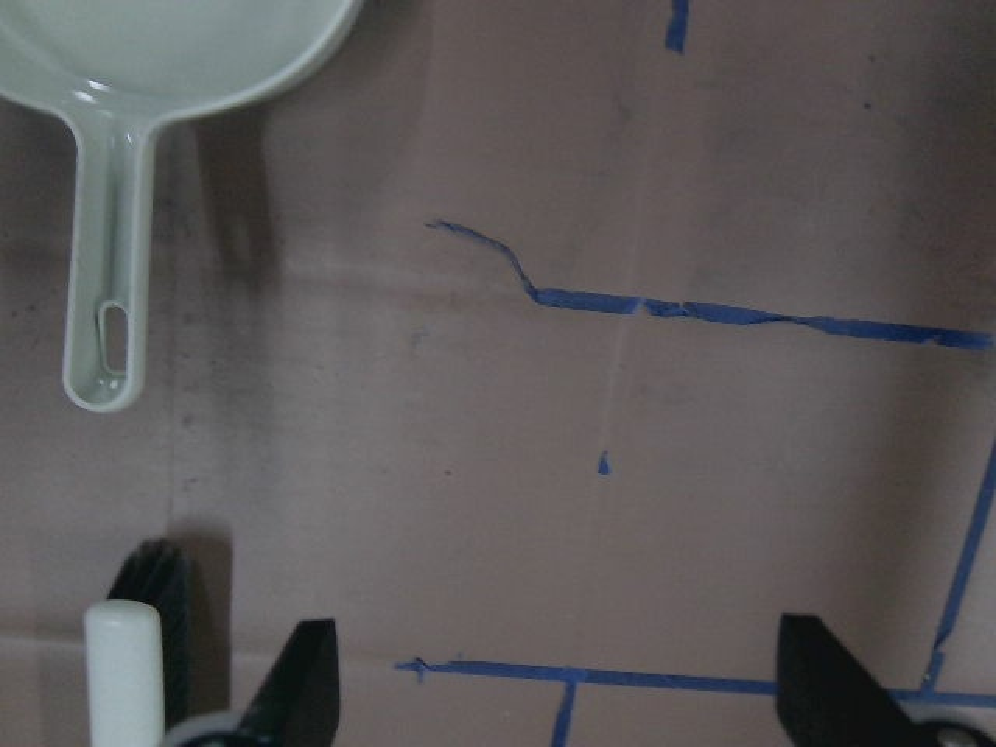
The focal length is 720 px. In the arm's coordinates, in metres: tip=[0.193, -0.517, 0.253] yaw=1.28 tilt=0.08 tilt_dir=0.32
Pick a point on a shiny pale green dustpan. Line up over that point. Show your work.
Shiny pale green dustpan: pixel (126, 69)
Going straight down, the gripper lands at: (502, 396)
Error right in the picture ≈ -0.186 m
Error up in the picture ≈ 0.179 m
Picture right, in the arm's axes = (cos(yaw), sin(yaw)) = (cos(1.28), sin(1.28)) = (0.287, 0.958)
Picture up, in the arm's axes = (-sin(yaw), cos(yaw)) = (-0.958, 0.287)
Move = error right × picture right + error up × picture up = -0.186 × (0.287, 0.958) + 0.179 × (-0.958, 0.287) = (-0.225, -0.127) m
Goal = tip + move = (0.193, -0.517) + (-0.225, -0.127) = (-0.032, -0.644) m
Distance to move = √((-0.225)² + (-0.127)²) = 0.258 m
Lined up to begin with (within 0.02 m)? 0.258 ≥ 0.02, so no
